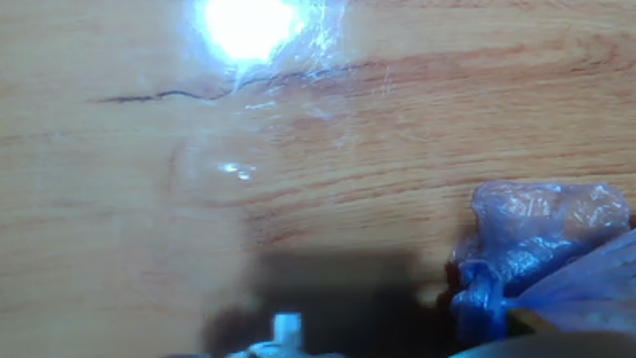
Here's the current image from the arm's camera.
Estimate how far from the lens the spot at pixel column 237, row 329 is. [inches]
16.9 inches.
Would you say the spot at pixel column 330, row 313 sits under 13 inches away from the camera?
No
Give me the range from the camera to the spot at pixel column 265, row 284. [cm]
Estimated at 42.8 centimetres.
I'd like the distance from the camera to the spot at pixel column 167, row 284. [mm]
Estimated at 423 millimetres.
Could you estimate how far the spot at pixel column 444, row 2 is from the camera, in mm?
Approximately 421 millimetres.
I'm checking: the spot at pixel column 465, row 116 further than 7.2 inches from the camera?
Yes
